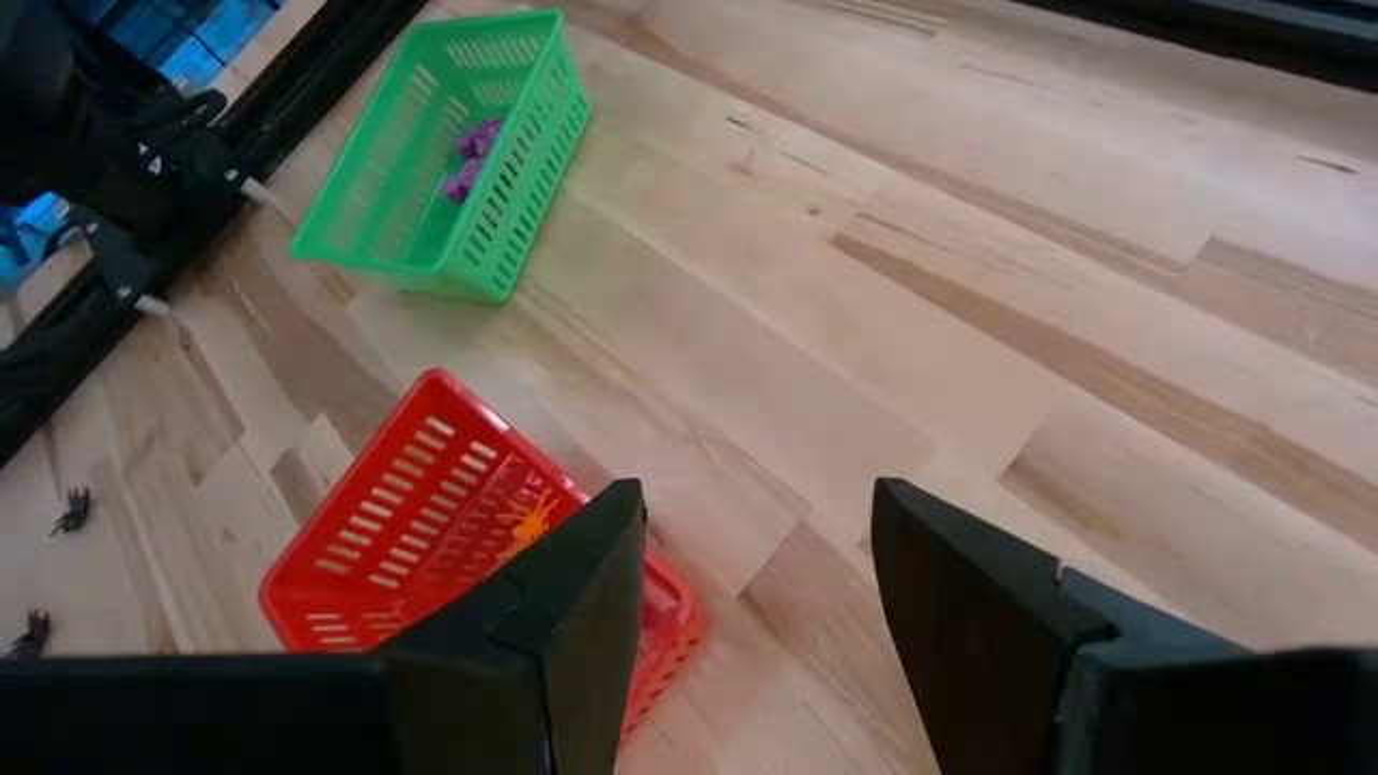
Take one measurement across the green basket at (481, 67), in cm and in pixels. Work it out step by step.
Physical span ≈ 11.2 cm
Edge pixels: (366, 108), (555, 191)
Span in the image = √((555 − 366)² + (191 − 108)²) = 206 px
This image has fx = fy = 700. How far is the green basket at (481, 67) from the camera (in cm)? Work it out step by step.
Depth = focal length × physical span / span in the image = 700 × 11.2 / 206 = 38.1 cm
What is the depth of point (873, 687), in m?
0.226
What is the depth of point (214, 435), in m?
0.410
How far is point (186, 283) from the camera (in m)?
0.490
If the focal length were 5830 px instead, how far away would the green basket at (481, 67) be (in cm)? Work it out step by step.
Depth = focal length × physical span / span in the image = 5830 × 11.2 / 206 = 317.0 cm
